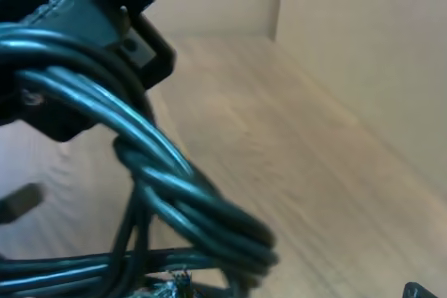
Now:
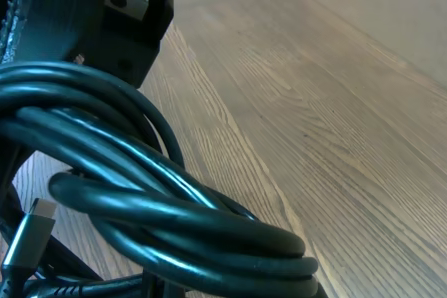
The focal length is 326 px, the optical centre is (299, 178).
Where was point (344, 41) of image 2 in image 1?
[304, 92]
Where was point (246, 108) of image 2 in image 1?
[202, 146]
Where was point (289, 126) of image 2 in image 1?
[242, 169]
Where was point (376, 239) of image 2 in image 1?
[313, 289]
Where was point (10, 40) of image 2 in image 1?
moved
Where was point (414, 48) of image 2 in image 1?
[366, 108]
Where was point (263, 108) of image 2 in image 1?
[219, 148]
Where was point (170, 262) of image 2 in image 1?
moved
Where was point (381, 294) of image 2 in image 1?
out of view
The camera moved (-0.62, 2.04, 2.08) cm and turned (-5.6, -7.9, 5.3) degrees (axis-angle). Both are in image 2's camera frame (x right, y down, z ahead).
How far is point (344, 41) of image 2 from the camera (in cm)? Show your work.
Same point in image 1: (304, 92)
Lens distortion: small
Without the rotation = (304, 92) rotated by (5.6, 7.9, -5.3) degrees = (340, 54)
Parallax in y = 54 - 41 = 13 px
Pixels from centre = 54 - 178 = -124 px
Depth = (focal length * move down - pixels from centre * move ahead) / parallax = (326 * 2.04 - (-124) * 2.08) / 13 = (665.04 - (-257.92)) / 13 = 922.96 / 13 = 71.0 cm
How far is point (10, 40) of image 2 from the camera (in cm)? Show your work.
Same point in image 1: it moved, so can't triangulate
Estimated depth ~ 9.1 cm
